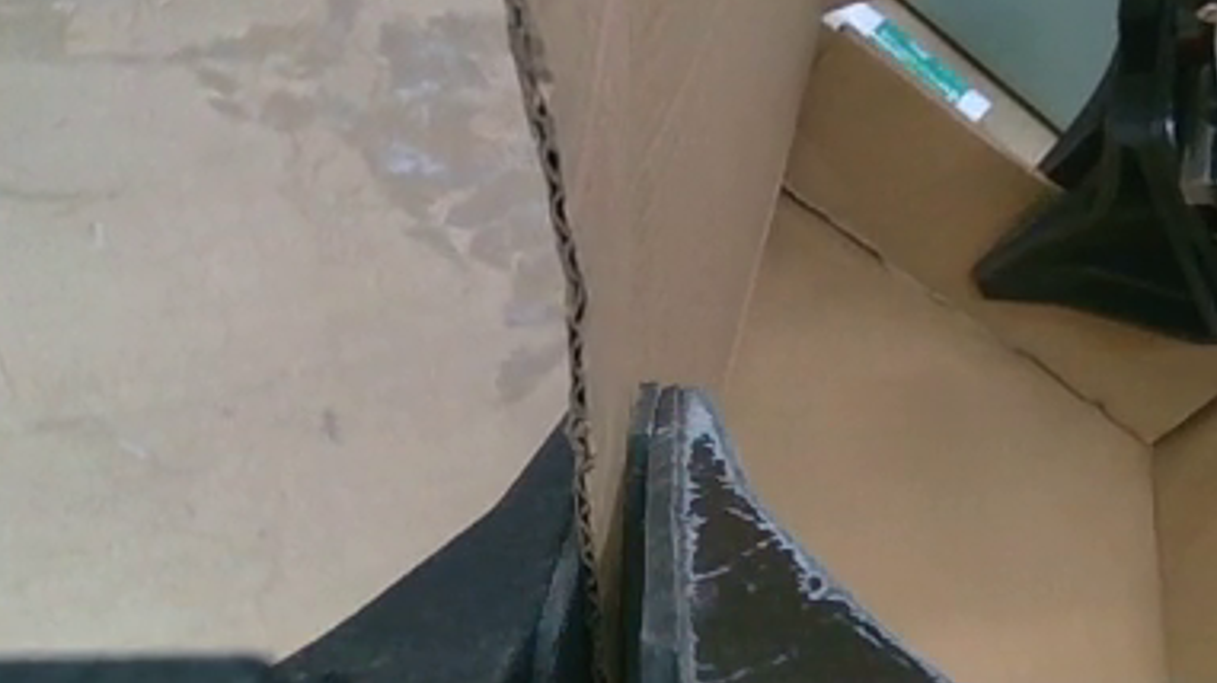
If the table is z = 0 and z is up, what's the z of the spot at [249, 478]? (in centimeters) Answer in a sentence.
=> It's 0.0 cm up.
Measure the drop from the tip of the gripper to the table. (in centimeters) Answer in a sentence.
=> The drop is 23.6 cm.
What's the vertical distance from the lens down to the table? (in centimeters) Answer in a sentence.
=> The camera is at 35.5 cm.
